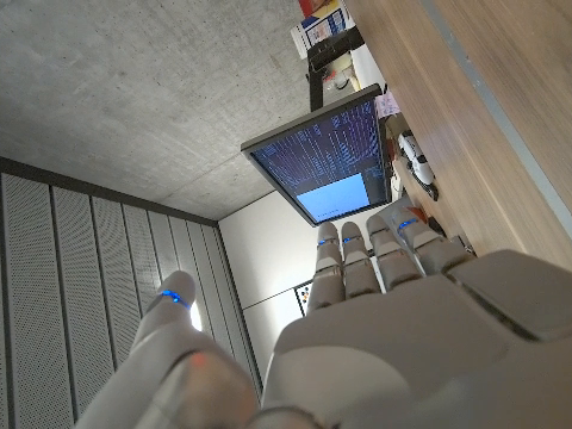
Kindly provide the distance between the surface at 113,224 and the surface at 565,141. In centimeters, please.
~195.9 centimeters
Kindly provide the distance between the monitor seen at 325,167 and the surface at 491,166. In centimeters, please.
~55.0 centimeters
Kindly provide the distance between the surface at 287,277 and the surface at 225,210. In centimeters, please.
~84.3 centimeters
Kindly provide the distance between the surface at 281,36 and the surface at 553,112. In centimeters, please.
~128.0 centimeters
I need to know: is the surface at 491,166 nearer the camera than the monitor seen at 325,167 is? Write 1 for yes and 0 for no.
1
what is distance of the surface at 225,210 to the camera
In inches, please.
~101.7 inches
